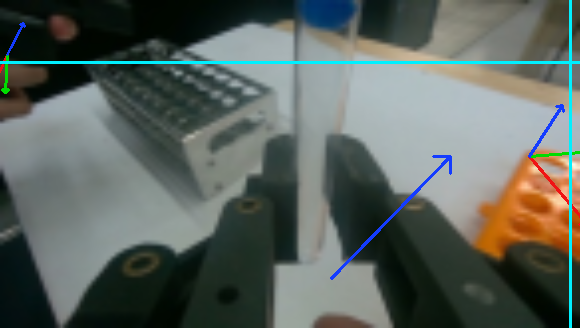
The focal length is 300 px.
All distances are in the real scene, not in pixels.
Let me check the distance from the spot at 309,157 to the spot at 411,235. 0.032 m
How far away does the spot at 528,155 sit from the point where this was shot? 0.230 m
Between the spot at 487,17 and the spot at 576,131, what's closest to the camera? the spot at 576,131
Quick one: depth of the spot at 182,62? 0.349 m
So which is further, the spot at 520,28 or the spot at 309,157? the spot at 520,28
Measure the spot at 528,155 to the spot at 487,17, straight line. 2.957 m
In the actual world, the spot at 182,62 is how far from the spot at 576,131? 0.441 m
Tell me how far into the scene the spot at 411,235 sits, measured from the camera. 0.063 m
